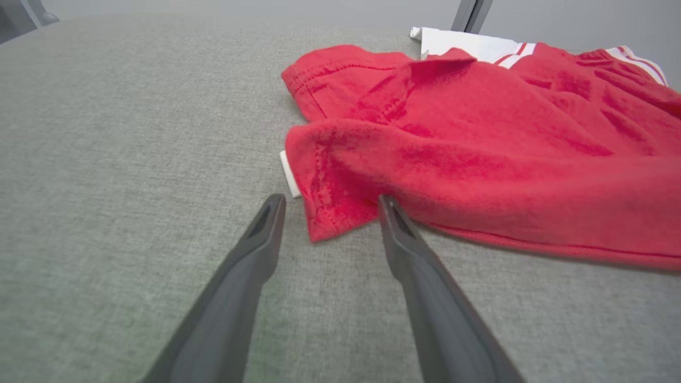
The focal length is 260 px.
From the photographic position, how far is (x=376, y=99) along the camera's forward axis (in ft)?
0.472

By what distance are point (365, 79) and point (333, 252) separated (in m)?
0.102

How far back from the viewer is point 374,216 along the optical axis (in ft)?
0.387

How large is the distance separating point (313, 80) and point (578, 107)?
0.562ft

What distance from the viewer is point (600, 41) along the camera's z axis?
1.773ft

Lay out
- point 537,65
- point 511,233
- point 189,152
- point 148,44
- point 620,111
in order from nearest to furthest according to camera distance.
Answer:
point 511,233, point 189,152, point 620,111, point 537,65, point 148,44

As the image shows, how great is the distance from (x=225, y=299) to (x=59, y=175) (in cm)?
13.0

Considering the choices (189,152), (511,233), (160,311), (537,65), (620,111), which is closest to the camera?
(160,311)

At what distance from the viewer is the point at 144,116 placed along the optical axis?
153 millimetres

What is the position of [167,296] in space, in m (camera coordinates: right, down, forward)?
(-0.064, 0.042, 0.092)

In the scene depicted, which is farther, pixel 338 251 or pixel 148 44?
pixel 148 44

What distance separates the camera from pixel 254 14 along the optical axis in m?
0.572

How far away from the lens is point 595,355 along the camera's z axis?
8.9 cm

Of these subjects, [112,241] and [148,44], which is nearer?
[112,241]

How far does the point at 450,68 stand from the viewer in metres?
0.161

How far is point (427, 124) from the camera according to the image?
143mm

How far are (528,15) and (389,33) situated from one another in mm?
458

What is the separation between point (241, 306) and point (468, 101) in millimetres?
155

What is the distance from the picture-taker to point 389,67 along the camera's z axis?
164mm

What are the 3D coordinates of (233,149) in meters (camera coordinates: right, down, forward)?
(-0.058, -0.017, 0.139)

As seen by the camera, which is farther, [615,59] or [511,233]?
[615,59]

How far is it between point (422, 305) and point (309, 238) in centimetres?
5.6

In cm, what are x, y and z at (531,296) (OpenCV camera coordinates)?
(7.5, 4.6, 10.1)
